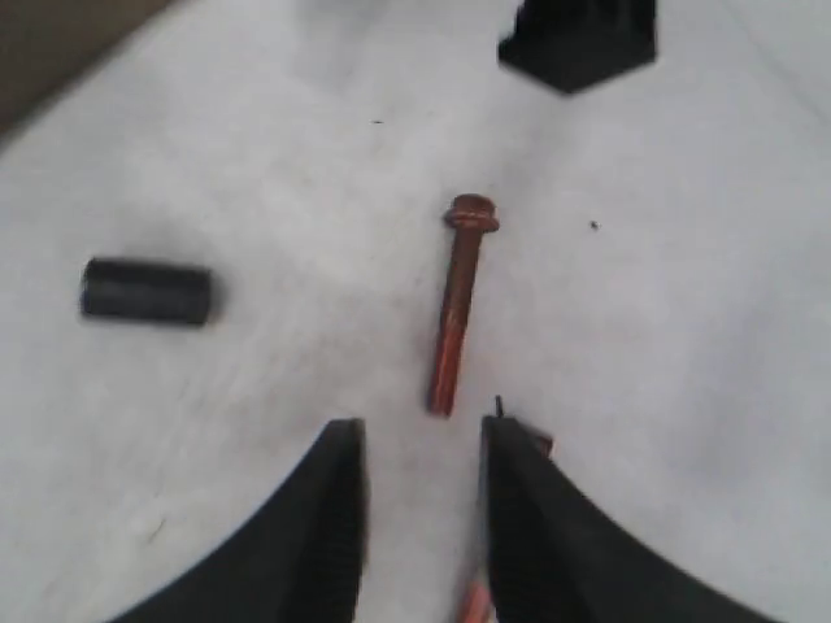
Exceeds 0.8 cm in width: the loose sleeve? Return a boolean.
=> true
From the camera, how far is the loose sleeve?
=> 19.0 cm
